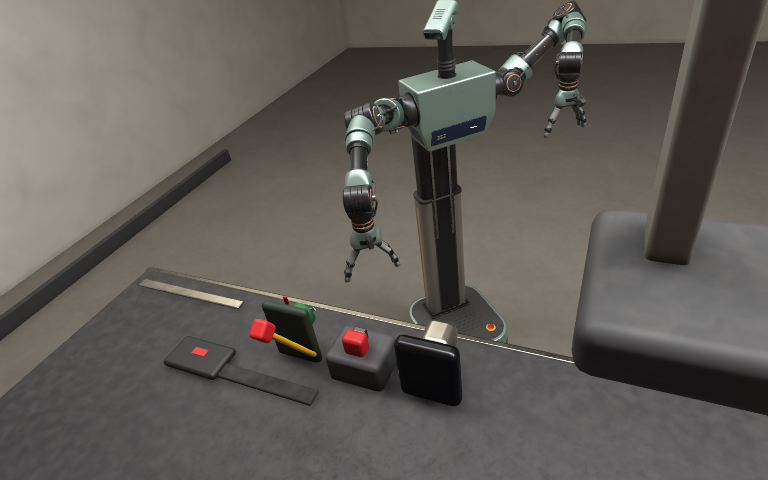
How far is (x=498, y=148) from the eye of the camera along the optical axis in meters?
4.565

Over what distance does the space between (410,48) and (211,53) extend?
321.4 cm

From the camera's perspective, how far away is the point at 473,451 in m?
1.408

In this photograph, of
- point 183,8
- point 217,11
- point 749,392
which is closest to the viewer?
point 749,392

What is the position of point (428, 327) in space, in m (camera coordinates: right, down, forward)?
(0.140, 0.276, 1.570)

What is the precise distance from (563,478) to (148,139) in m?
4.649

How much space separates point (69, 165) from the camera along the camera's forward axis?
4.077m

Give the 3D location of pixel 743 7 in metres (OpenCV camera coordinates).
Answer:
(0.375, -0.242, 0.519)

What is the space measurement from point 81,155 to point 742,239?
15.220 ft

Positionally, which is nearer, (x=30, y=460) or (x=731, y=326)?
(x=731, y=326)

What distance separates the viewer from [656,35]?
6.195 metres

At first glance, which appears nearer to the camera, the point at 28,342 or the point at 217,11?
the point at 28,342

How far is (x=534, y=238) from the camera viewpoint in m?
3.447

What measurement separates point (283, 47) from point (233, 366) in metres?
5.561

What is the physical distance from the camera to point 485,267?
128.82 inches

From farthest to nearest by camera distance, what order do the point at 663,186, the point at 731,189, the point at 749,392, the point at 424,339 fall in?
the point at 731,189
the point at 424,339
the point at 663,186
the point at 749,392

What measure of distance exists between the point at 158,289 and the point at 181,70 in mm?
3547

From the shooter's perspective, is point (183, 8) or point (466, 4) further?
point (466, 4)

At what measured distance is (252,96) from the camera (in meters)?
6.008

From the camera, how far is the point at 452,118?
71.41 inches

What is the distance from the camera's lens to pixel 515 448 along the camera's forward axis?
139.9 centimetres

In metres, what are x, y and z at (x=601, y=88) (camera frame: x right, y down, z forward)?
(2.333, -1.625, 5.343)

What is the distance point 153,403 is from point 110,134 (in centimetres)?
346.2
